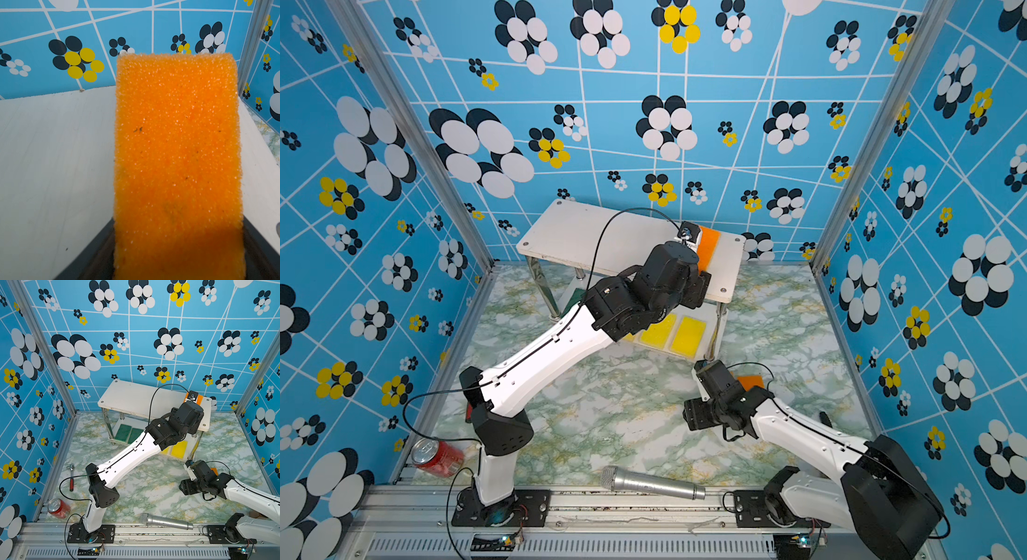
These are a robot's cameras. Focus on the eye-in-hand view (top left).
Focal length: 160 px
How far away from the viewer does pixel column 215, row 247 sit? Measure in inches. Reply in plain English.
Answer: From the lens, pixel column 215, row 247 is about 2.9 inches away.
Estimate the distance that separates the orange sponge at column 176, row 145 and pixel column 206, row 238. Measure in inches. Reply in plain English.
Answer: The actual distance between the orange sponge at column 176, row 145 and pixel column 206, row 238 is close to 1.8 inches.
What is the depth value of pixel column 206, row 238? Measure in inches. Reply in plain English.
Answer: Pixel column 206, row 238 is at a depth of 2.9 inches.
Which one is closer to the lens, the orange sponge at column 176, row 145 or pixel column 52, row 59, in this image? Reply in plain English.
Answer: Checking the orange sponge at column 176, row 145 against pixel column 52, row 59, the one with less depth is the orange sponge at column 176, row 145.
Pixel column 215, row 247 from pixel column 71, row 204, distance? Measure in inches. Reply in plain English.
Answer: The direct distance between pixel column 215, row 247 and pixel column 71, row 204 works out to 4.4 inches.
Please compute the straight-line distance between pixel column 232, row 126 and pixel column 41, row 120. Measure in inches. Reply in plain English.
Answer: The real-world distance between pixel column 232, row 126 and pixel column 41, row 120 is approximately 8.1 inches.
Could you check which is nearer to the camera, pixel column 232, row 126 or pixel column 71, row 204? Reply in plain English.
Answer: Measured from the camera, the closer of pixel column 232, row 126 and pixel column 71, row 204 is pixel column 232, row 126.
